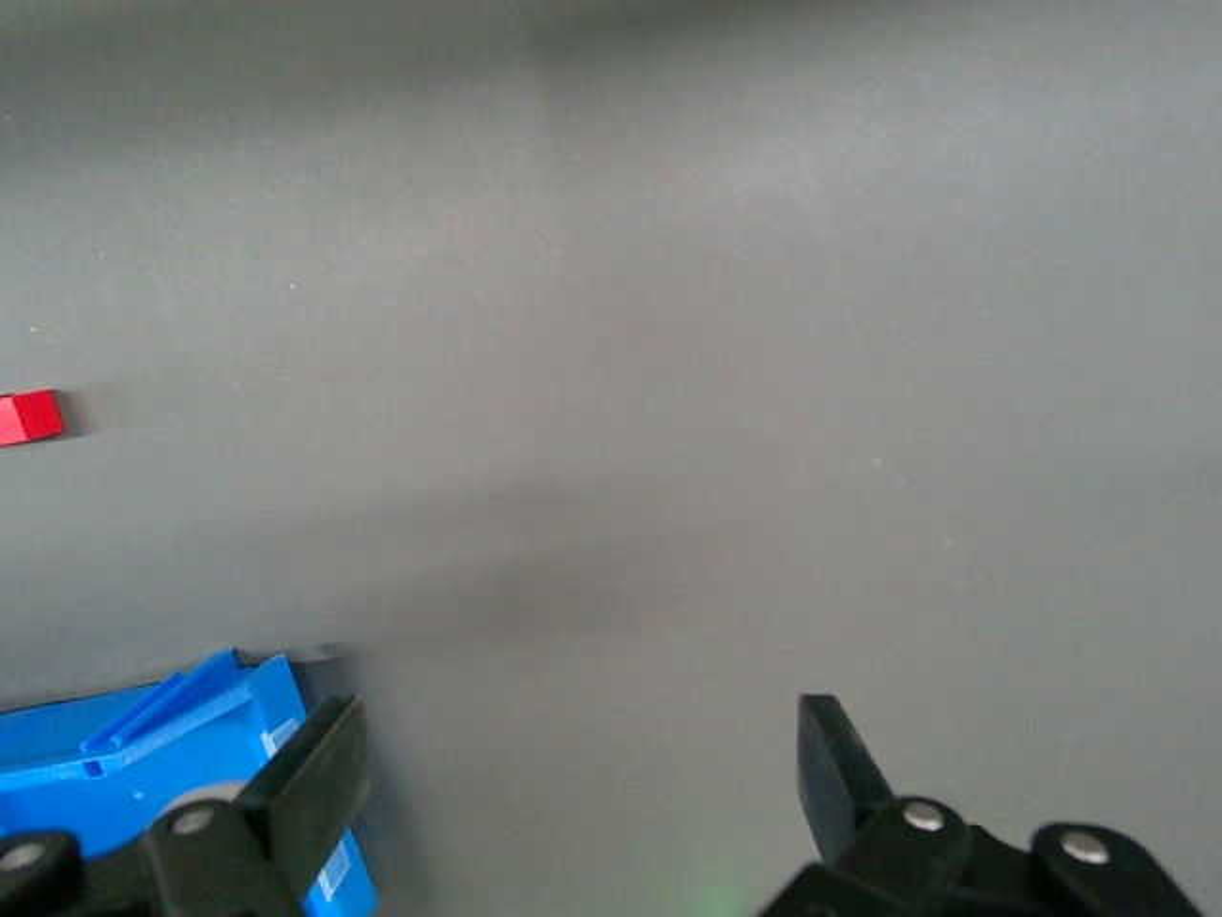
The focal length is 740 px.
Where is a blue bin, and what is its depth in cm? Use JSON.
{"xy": [96, 765], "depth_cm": 50.1}
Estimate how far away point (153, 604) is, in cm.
63.1
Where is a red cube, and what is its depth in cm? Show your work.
Position in the image: (27, 415)
Opposite edges: (27, 394), (32, 439)
Apparent span = √((32 − 27)² + (439 − 394)²) = 45 px
True span ≈ 3.6 cm
Distance from the camera = focal length × true span ÷ apparent span = 740 × 3.6 ÷ 45 = 59.2 cm
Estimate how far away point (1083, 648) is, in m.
0.582
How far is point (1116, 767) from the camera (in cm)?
60.7
